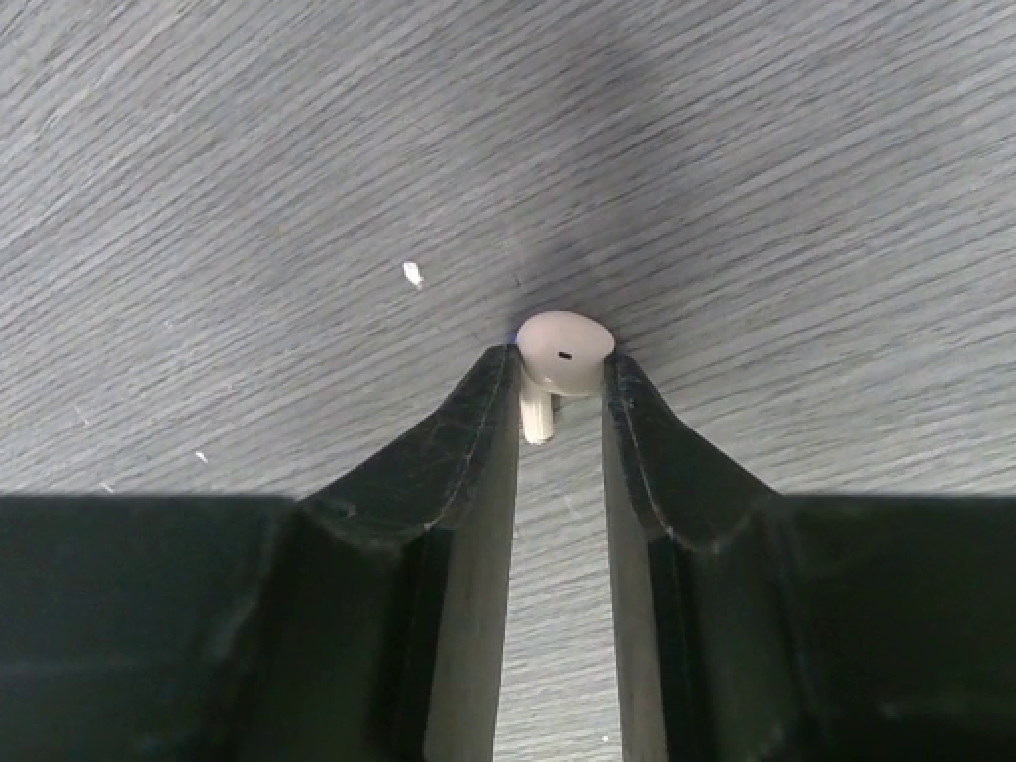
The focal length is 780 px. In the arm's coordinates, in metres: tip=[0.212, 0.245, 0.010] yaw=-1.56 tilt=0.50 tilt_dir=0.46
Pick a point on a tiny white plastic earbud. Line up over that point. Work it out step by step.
Tiny white plastic earbud: at (565, 347)
Where the gripper would land: (560, 379)
Gap right in the image ≈ 0.001 m
Gap up in the image ≈ 0.008 m
Image right, in the arm's axes = (cos(yaw), sin(yaw)) = (cos(-1.56), sin(-1.56)) = (0.011, -1.000)
Image up, in the arm's axes = (-sin(yaw), cos(yaw)) = (1.000, 0.011)
Move = gap right × image right + gap up × image up = 0.001 × (0.011, -1.000) + 0.008 × (1.000, 0.011) = (0.008, -0.001) m
Goal = tip + move = (0.212, 0.245) + (0.008, -0.001) = (0.220, 0.244) m
Length of the move = √(0.008² + (-0.001)²) = 0.008 m
Lined up already (within 0.02 m)? 0.008 < 0.02, so yes
